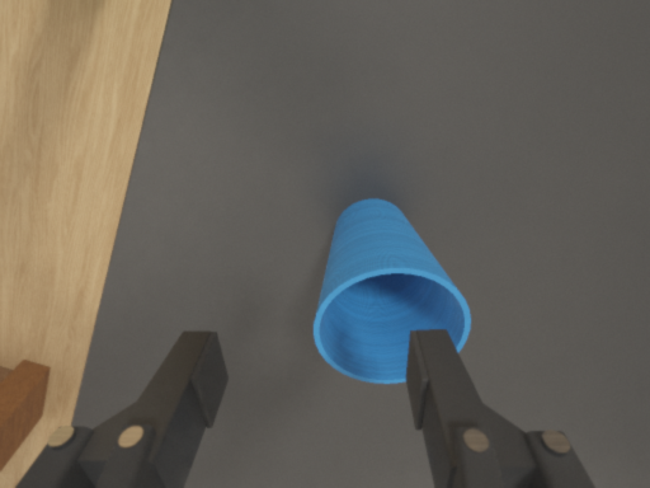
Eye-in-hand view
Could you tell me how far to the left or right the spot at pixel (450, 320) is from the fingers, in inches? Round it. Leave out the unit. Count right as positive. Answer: +3
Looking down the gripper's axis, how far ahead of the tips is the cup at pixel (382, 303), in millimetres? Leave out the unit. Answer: 122
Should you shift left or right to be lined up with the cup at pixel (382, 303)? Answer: right
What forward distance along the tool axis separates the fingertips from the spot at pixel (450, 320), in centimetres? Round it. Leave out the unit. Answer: 8
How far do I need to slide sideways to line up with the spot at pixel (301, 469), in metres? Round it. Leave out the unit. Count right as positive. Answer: -0.03
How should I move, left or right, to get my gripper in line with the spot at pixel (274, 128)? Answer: left
